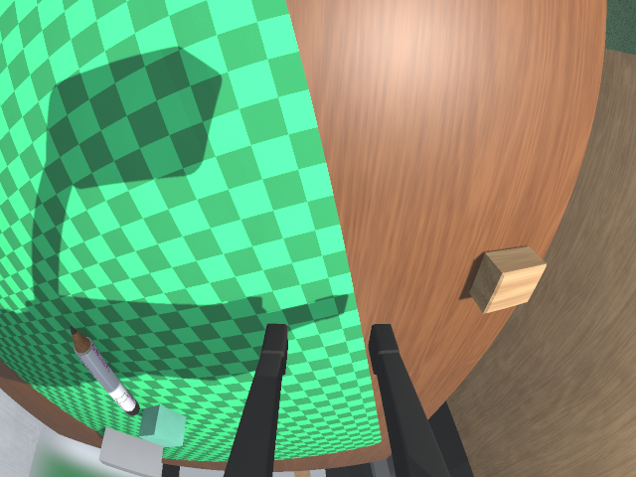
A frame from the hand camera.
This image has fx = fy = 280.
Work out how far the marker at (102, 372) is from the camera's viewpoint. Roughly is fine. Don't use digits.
One hundred fifty-three millimetres.
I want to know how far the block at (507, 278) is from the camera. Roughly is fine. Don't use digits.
One hundred twenty-six millimetres.
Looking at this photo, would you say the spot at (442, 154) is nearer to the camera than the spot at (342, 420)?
Yes.
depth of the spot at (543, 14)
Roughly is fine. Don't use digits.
Seventy millimetres.
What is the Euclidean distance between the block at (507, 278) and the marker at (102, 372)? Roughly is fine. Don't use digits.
Two hundred seventy-four millimetres.
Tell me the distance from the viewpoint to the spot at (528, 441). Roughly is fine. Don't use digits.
Two hundred eighty-one millimetres.
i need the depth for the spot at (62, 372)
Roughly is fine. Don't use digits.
One hundred seventy-eight millimetres.
